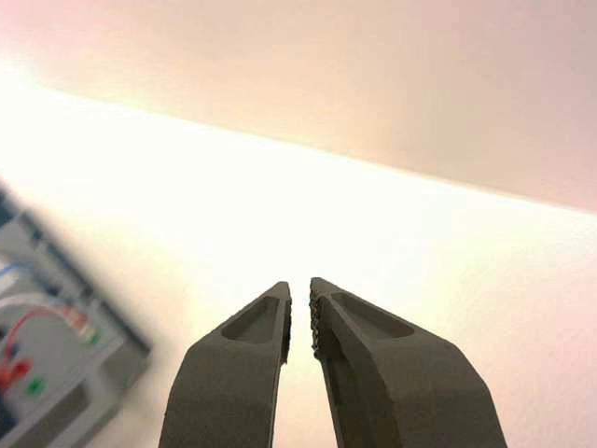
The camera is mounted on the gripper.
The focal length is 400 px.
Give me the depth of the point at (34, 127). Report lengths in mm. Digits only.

627

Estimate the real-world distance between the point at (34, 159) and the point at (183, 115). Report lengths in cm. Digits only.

23.9

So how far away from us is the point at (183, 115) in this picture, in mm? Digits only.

620

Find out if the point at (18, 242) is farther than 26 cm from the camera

yes

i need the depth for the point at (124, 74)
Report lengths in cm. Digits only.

58.8

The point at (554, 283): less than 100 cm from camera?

yes

